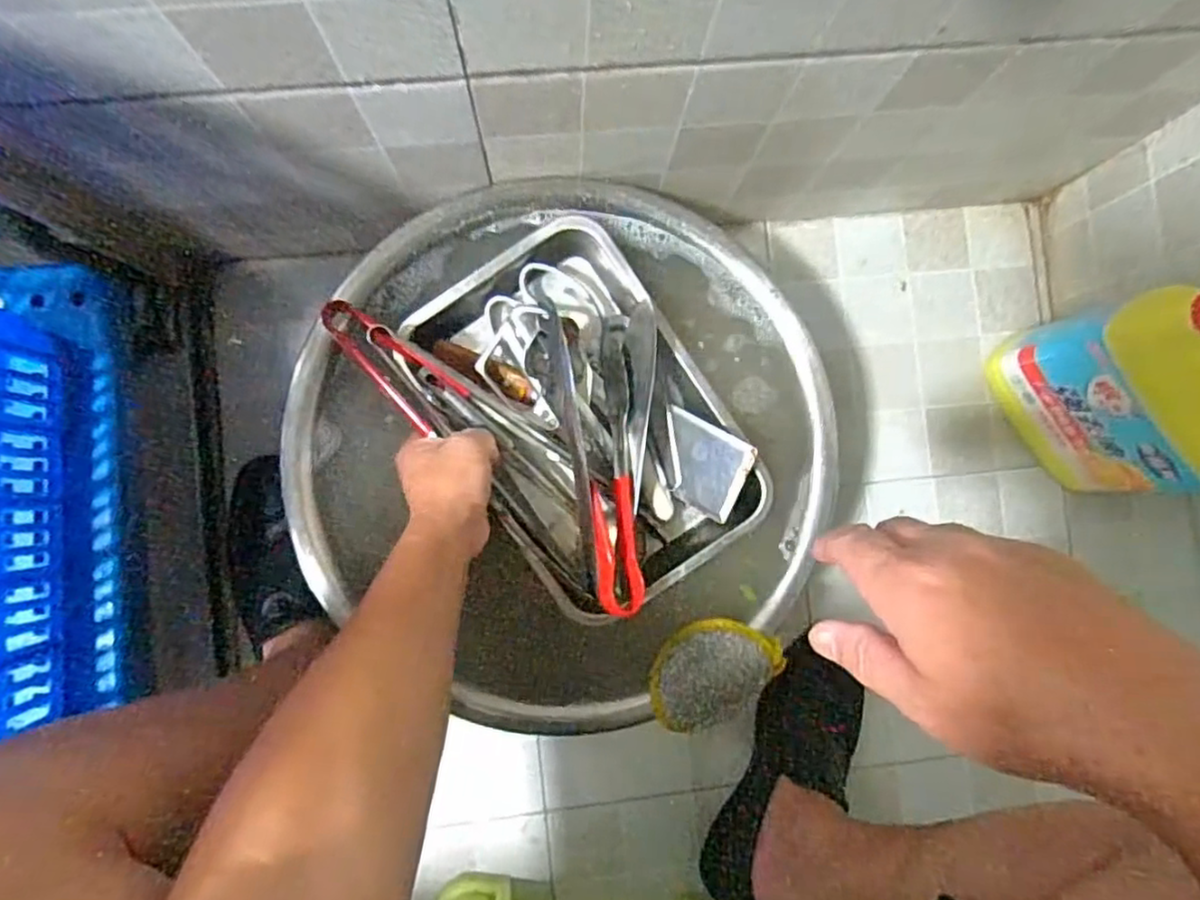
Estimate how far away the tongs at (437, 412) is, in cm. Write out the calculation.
Endpoints: (326, 303), (592, 581)
True span ≈ 32.4 cm
Span in the image = √((592 − 326)² + (581 − 303)²) = 385 px
Focal length ≈ 670 px
Distance = focal length × true span / span in the image = 670 × 32.4 / 385 = 56.4 cm
